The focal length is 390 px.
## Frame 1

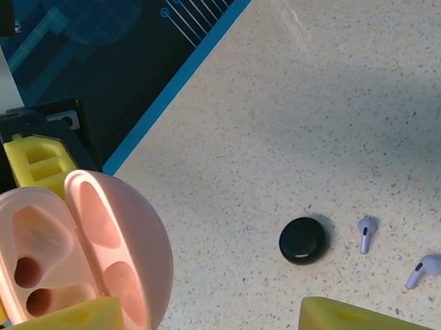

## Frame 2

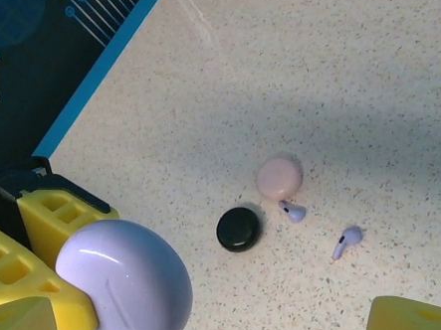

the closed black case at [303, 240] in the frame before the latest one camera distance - 377 millimetres.
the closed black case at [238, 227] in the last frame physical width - 49 millimetres.
